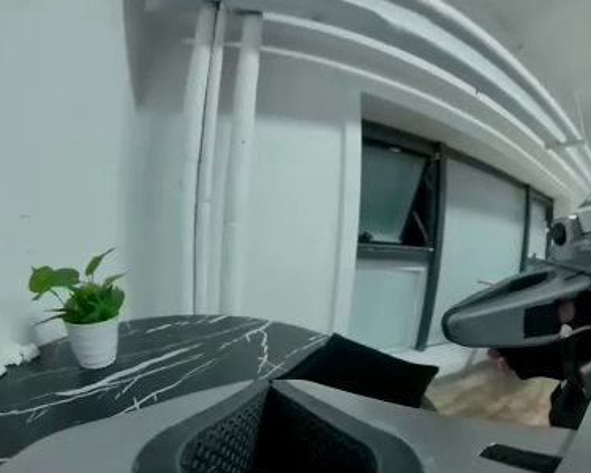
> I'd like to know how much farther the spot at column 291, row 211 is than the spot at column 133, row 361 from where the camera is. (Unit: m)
It's 0.75 m farther away.
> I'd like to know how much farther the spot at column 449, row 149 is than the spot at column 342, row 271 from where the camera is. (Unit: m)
It's 0.53 m farther away.
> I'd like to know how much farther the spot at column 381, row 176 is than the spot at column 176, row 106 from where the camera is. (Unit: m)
It's 0.78 m farther away.
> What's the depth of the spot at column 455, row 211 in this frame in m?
Approximately 1.81 m.
